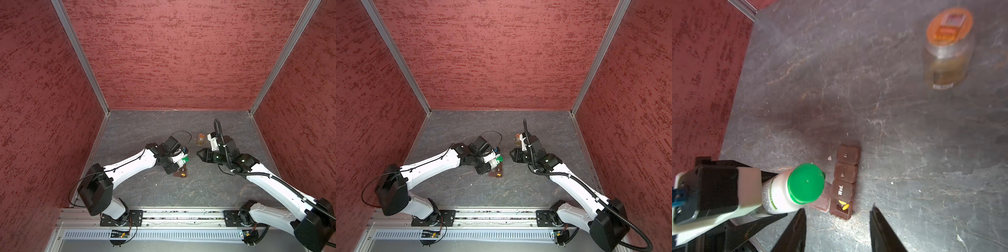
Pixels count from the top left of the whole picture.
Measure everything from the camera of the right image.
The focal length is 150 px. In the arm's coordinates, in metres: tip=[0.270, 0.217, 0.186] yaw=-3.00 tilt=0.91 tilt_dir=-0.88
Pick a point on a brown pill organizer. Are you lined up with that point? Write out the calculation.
Brown pill organizer: pixel (845, 184)
Spot straight below the gripper: (897, 193)
Offset right in the picture ≈ -0.078 m
Offset up in the picture ≈ 0.010 m
Picture right, in the arm's axes = (cos(yaw), sin(yaw)) = (cos(-3.00), sin(-3.00)) = (-0.990, -0.141)
Picture up, in the arm's axes = (-sin(yaw), cos(yaw)) = (0.141, -0.990)
Move = offset right · picture right + offset up · picture up = -0.078 · (-0.990, -0.141) + 0.010 · (0.141, -0.990) = (0.079, 0.001) m
New position = tip + move = (0.270, 0.217) + (0.079, 0.001) = (0.349, 0.218) m
Length of the move = √(0.079² + 0.001²) = 0.079 m
Lined up (within 0.02 m)? 0.079 ≥ 0.02, so no
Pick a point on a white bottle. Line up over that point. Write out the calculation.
White bottle: pixel (783, 194)
Spot straight below the gripper: (897, 193)
Offset right in the picture ≈ -0.098 m
Offset up in the picture ≈ 0.004 m
Picture right, in the arm's axes = (cos(yaw), sin(yaw)) = (cos(-3.00), sin(-3.00)) = (-0.990, -0.141)
Picture up, in the arm's axes = (-sin(yaw), cos(yaw)) = (0.141, -0.990)
Move = offset right · picture right + offset up · picture up = -0.098 · (-0.990, -0.141) + 0.004 · (0.141, -0.990) = (0.098, 0.010) m
New position = tip + move = (0.270, 0.217) + (0.098, 0.010) = (0.368, 0.227) m
Length of the move = √(0.098² + 0.010²) = 0.099 m
Lined up before moving (within 0.02 m)? 0.099 ≥ 0.02, so no
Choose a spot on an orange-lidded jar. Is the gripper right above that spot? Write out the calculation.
Orange-lidded jar: pixel (947, 48)
Spot straight below the gripper: (897, 193)
Offset right in the picture ≈ 0.083 m
Offset up in the picture ≈ 0.138 m
Picture right, in the arm's axes = (cos(yaw), sin(yaw)) = (cos(-3.00), sin(-3.00)) = (-0.990, -0.141)
Picture up, in the arm's axes = (-sin(yaw), cos(yaw)) = (0.141, -0.990)
Move = offset right · picture right + offset up · picture up = 0.083 · (-0.990, -0.141) + 0.138 · (0.141, -0.990) = (-0.063, -0.148) m
New position = tip + move = (0.270, 0.217) + (-0.063, -0.148) = (0.207, 0.069) m
Length of the move = √((-0.063)² + (-0.148)²) = 0.161 m
Lined up (within 0.02 m)? 0.161 ≥ 0.02, so no
